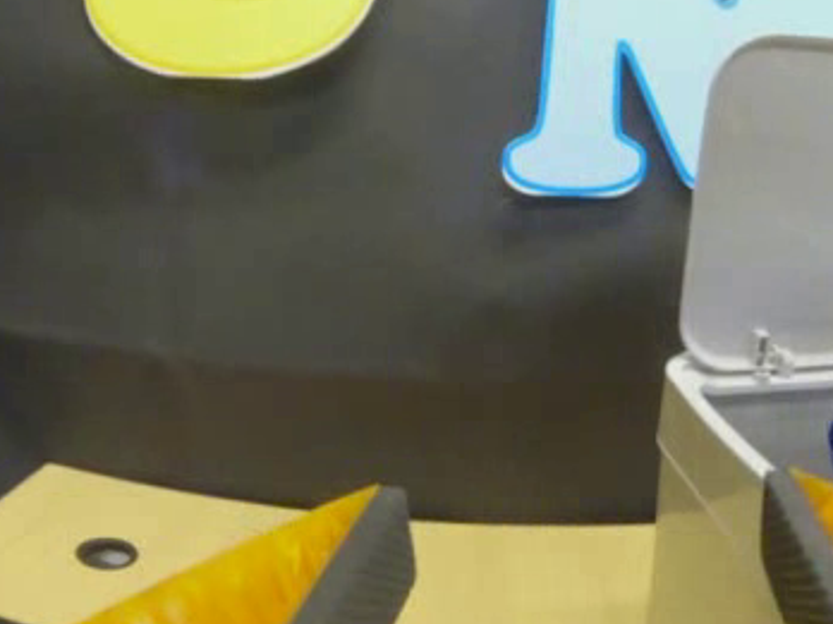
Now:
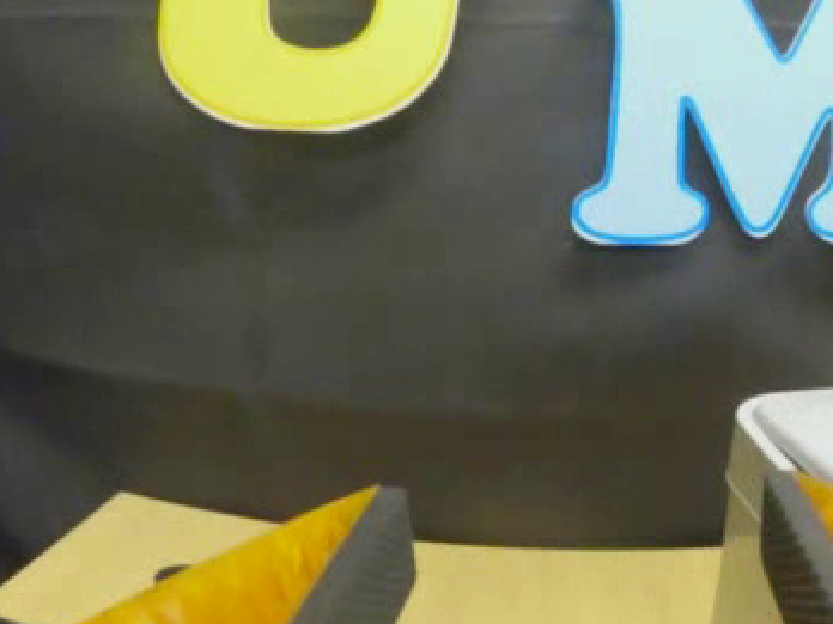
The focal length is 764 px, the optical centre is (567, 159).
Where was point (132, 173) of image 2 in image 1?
[56, 127]
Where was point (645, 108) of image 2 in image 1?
[580, 53]
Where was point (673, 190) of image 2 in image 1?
[609, 138]
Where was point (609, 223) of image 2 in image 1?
[541, 173]
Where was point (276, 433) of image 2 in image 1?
[202, 399]
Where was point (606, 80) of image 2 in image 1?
[541, 24]
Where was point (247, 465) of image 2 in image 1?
[173, 432]
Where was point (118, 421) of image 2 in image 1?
[42, 387]
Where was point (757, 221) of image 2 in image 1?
[697, 171]
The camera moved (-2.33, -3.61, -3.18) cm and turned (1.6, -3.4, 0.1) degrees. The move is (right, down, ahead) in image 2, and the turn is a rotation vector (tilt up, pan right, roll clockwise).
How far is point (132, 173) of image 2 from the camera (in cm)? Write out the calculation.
Same point in image 1: (56, 127)
Lens distortion: too large to triangulate
Estimated depth ~ 75.3 cm
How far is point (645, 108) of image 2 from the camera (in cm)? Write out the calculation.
Same point in image 1: (580, 53)
Lens distortion: too large to triangulate
Estimated depth ~ 75.5 cm
